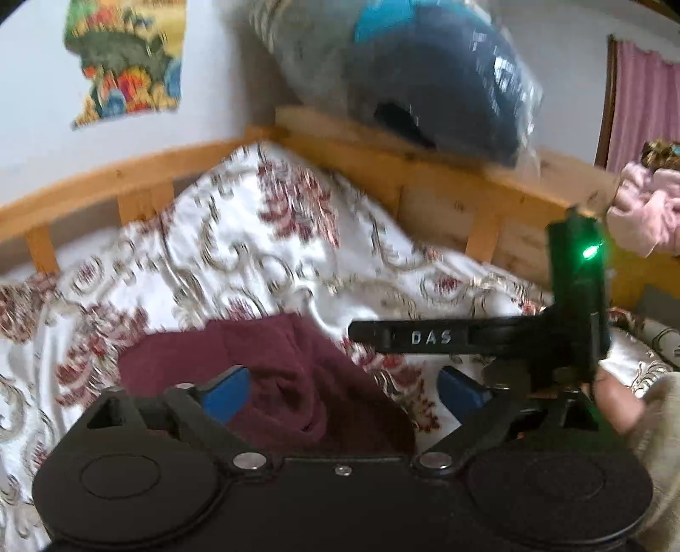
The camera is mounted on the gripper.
What is the direct line distance between the small maroon garment located at (293, 382) and the floral bedspread located at (238, 255) (millimeters)?
=> 223
Tell me the distance from the viewpoint to the point at (213, 365). In millimeters, please.
=> 327
What's the camera depth reading for the small maroon garment located at (293, 382) (millimeters)?
=> 306
What's the camera's distance to the floral bedspread located at (238, 255) (millimeters)?
=> 443
So is the wooden bed rail located at (425, 170) further from the camera than 200 millimetres, would you say?
=> Yes
please estimate depth for the point at (256, 142)
In millimeters, please.
=> 541
Estimate the true distance between the wooden bed rail located at (425, 170) and the point at (82, 396). In millimeters, please.
=> 579
How far is it from the point at (166, 326) over to the point at (213, 365) (millimeters)?
=> 85
